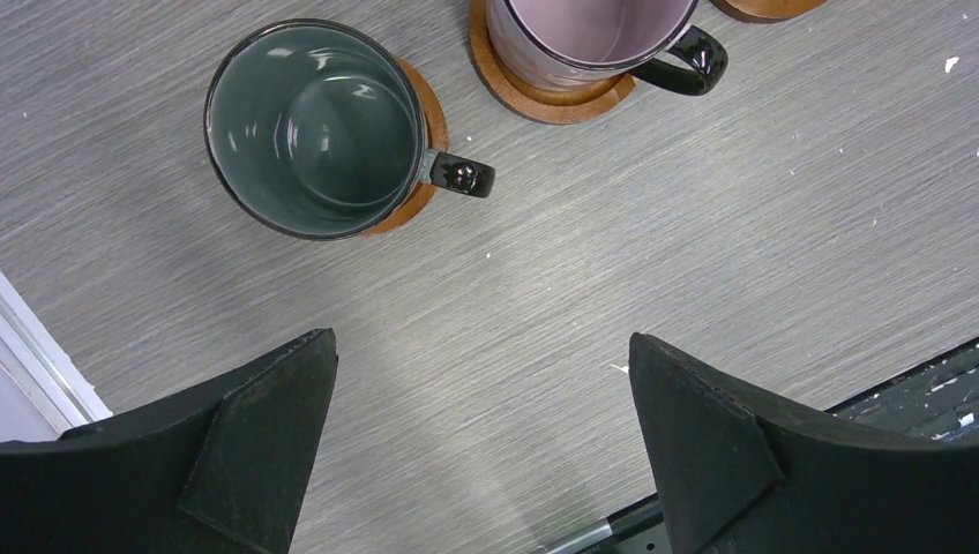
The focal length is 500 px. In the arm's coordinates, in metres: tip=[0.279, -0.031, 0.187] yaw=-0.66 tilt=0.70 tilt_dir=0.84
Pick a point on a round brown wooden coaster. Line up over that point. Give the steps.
Round brown wooden coaster: pixel (559, 109)
Going straight down, the gripper lands at: (469, 259)
Offset right in the picture ≈ 0.054 m
Offset up in the picture ≈ 0.091 m
Picture right, in the arm's axes = (cos(yaw), sin(yaw)) = (cos(-0.66), sin(-0.66)) = (0.790, -0.613)
Picture up, in the arm's axes = (-sin(yaw), cos(yaw)) = (0.613, 0.790)
Move = offset right × picture right + offset up × picture up = 0.054 × (0.790, -0.613) + 0.091 × (0.613, 0.790) = (0.098, 0.039) m
New position = tip + move = (0.279, -0.031) + (0.098, 0.039) = (0.377, 0.008) m
Distance to move = √(0.098² + 0.039²) = 0.105 m
Already lined up (within 0.02 m)? 0.105 ≥ 0.02, so no
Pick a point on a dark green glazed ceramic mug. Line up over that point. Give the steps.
Dark green glazed ceramic mug: pixel (321, 155)
Going straight down, the gripper lands at: (469, 259)
Offset right in the picture ≈ -0.085 m
Offset up in the picture ≈ 0.064 m
Picture right, in the arm's axes = (cos(yaw), sin(yaw)) = (cos(-0.66), sin(-0.66)) = (0.790, -0.613)
Picture up, in the arm's axes = (-sin(yaw), cos(yaw)) = (0.613, 0.790)
Move = offset right × picture right + offset up × picture up = -0.085 × (0.790, -0.613) + 0.064 × (0.613, 0.790) = (-0.028, 0.103) m
New position = tip + move = (0.279, -0.031) + (-0.028, 0.103) = (0.251, 0.072) m
Distance to move = √((-0.028)² + 0.103²) = 0.107 m
Already lined up (within 0.02 m)? 0.107 ≥ 0.02, so no
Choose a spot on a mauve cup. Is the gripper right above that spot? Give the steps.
Mauve cup: pixel (603, 35)
Going straight down, the gripper lands at: (469, 259)
Offset right in the picture ≈ 0.077 m
Offset up in the picture ≈ 0.131 m
Picture right, in the arm's axes = (cos(yaw), sin(yaw)) = (cos(-0.66), sin(-0.66)) = (0.790, -0.613)
Picture up, in the arm's axes = (-sin(yaw), cos(yaw)) = (0.613, 0.790)
Move = offset right × picture right + offset up × picture up = 0.077 × (0.790, -0.613) + 0.131 × (0.613, 0.790) = (0.141, 0.056) m
New position = tip + move = (0.279, -0.031) + (0.141, 0.056) = (0.420, 0.025) m
Distance to move = √(0.141² + 0.056²) = 0.152 m
Lined up (within 0.02 m)? 0.152 ≥ 0.02, so no
